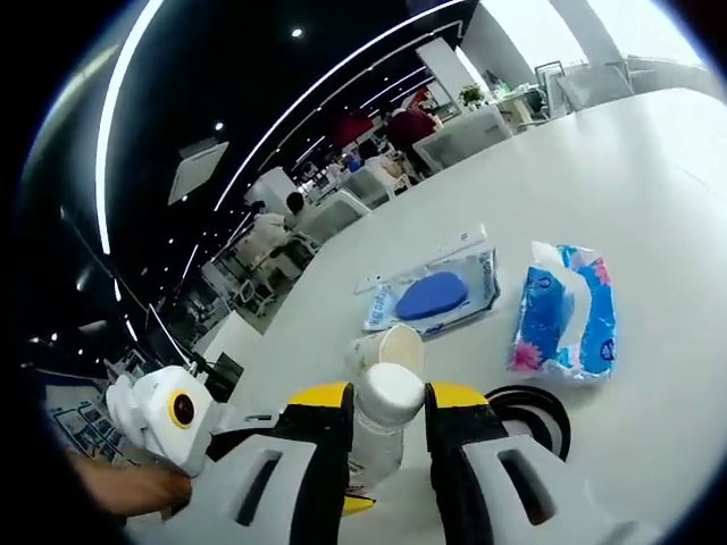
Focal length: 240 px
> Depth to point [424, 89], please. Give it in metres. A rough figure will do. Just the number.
4.10
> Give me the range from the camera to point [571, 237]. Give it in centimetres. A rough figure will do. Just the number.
26
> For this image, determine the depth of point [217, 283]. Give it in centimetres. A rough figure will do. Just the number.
475
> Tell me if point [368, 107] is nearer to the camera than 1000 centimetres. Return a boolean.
true
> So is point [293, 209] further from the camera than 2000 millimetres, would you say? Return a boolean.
true
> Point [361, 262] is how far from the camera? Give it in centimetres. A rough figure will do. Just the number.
66
